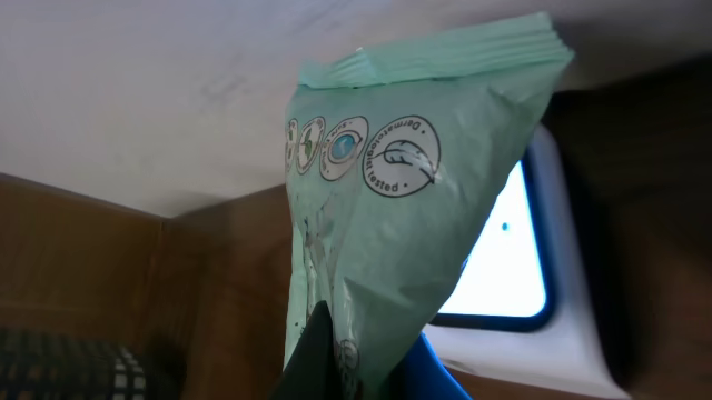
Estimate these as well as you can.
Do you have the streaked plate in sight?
No
